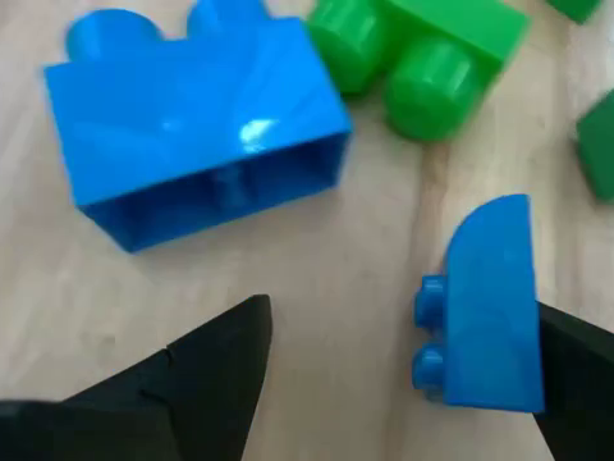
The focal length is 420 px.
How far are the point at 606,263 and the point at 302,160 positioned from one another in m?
0.108

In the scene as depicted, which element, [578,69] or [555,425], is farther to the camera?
[578,69]

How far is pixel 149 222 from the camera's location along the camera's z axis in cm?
12.3

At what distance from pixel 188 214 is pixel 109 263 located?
0.025 meters

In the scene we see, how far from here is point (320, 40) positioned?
0.120 metres

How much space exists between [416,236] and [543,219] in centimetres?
4.7

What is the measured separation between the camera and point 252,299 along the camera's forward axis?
10.3 centimetres

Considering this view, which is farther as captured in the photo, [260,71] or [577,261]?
[577,261]

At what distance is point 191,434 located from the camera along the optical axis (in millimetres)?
66

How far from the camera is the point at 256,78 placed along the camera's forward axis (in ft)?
0.338

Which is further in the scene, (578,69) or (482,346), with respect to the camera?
(578,69)

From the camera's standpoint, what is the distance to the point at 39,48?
0.144 metres

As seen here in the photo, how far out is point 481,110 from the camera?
5.87 inches

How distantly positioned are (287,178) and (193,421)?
80 mm

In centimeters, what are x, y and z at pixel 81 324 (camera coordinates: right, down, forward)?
(-6.0, 2.5, 11.5)

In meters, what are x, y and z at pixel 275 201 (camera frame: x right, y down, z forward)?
(-0.009, -0.009, 0.128)

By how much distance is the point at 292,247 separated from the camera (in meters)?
0.126
